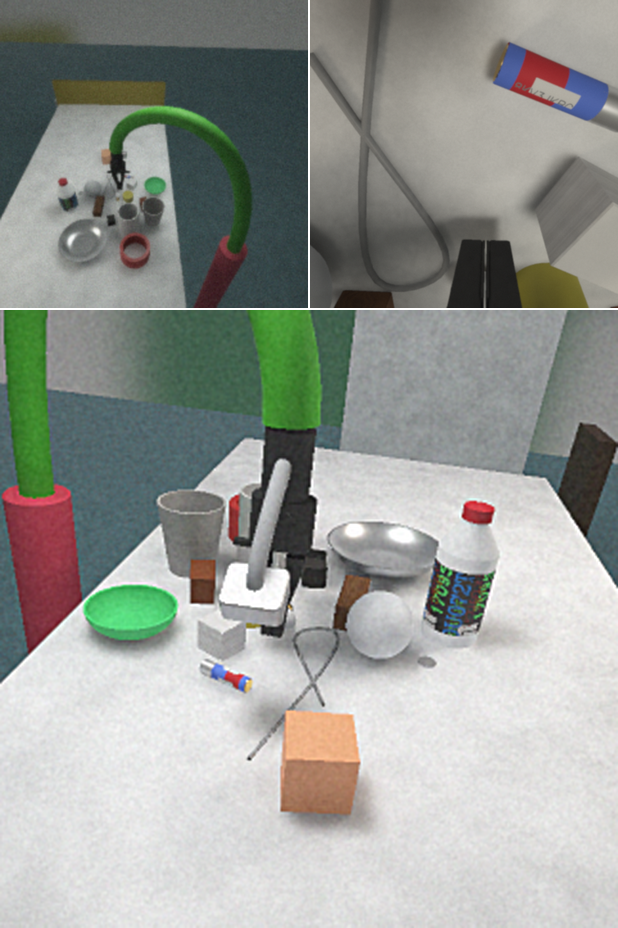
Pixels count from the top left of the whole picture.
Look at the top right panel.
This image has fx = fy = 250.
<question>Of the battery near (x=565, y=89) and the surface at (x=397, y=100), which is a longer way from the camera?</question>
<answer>The surface at (x=397, y=100) is the farther one.</answer>
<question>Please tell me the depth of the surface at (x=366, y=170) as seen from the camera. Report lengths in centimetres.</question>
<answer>It's roughly 11.2 cm from the lens.</answer>
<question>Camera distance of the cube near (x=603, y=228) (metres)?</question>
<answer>Estimated at 0.079 m.</answer>
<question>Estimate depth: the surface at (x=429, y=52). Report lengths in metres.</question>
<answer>The surface at (x=429, y=52) sits about 0.090 m away.</answer>
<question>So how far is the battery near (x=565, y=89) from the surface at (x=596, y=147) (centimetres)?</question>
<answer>It's about 3.8 cm.</answer>
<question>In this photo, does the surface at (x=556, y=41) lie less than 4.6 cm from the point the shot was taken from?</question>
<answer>Nope.</answer>
